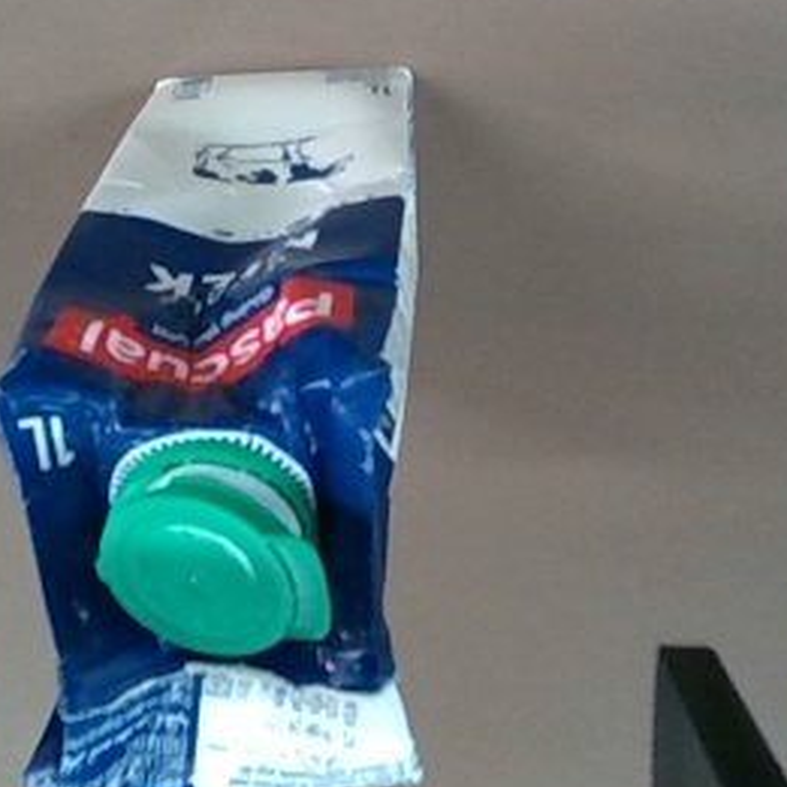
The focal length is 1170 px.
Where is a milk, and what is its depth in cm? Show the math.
Location: (227, 486)
Edge pixels: (4, 441), (399, 439)
Apparent span = sqrt((399 - 4)^2 + (441 - 439)^2) = 395 px
Actual span: about 5.8 cm
Depth = focal length * actual span / apparent span = 1170 * 5.8 / 395 = 17.2 cm
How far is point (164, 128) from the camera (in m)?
0.295
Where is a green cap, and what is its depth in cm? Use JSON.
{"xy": [215, 550], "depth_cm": 16.2}
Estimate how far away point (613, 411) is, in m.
0.383
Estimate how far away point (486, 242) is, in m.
0.359
